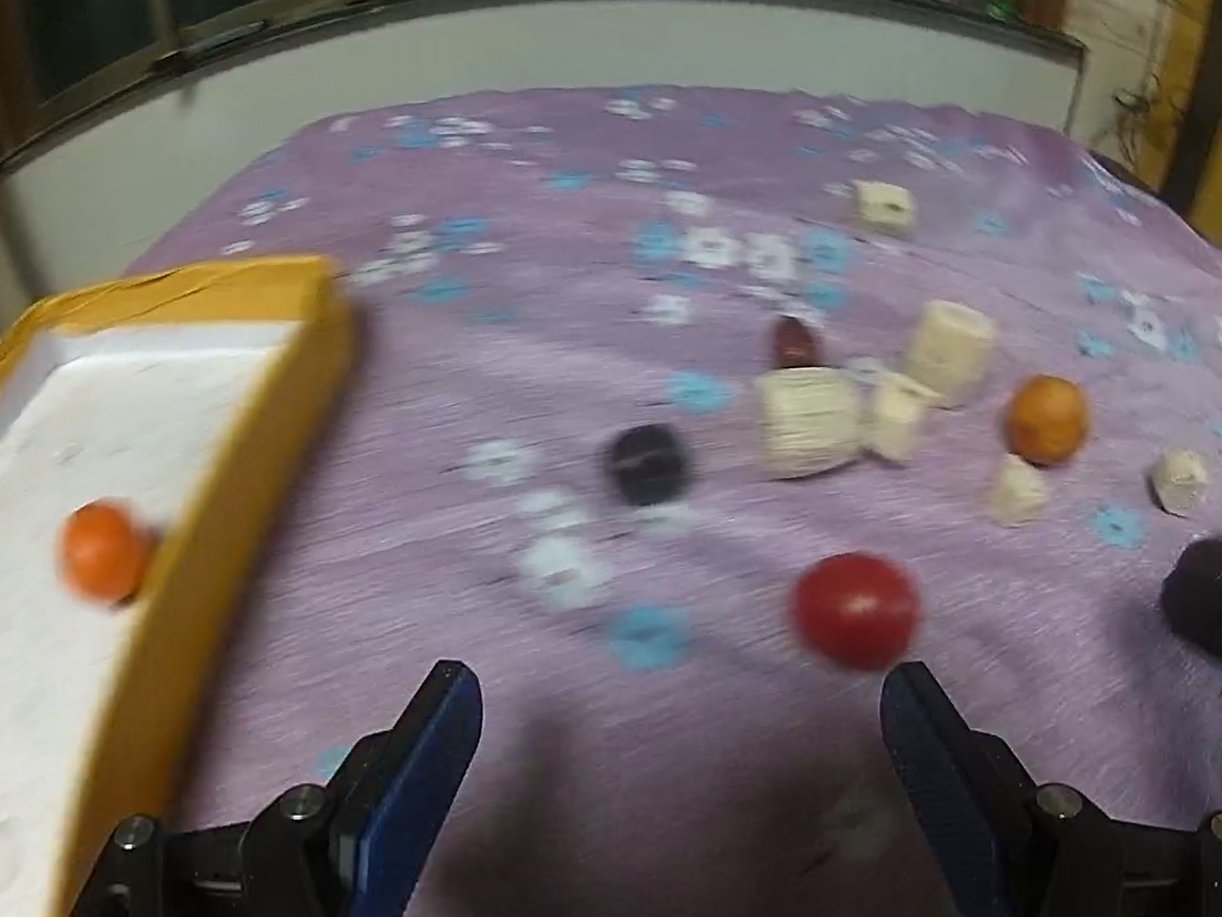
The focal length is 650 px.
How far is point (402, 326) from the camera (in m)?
0.254
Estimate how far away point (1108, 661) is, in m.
0.156
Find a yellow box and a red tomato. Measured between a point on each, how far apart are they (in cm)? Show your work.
Yellow box: pixel (256, 458), depth ≈ 16.7 cm
Red tomato: pixel (856, 611), depth ≈ 14.4 cm
Difference in the image plane ≈ 17.3 cm
Depth difference = 16.7 - 14.4 = 2.3 cm
Total distance = sqrt(difference in the image plane^2 + depth difference^2) = sqrt(17.3^2 + 2.3^2) = 17.5 cm
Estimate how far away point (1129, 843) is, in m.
0.062
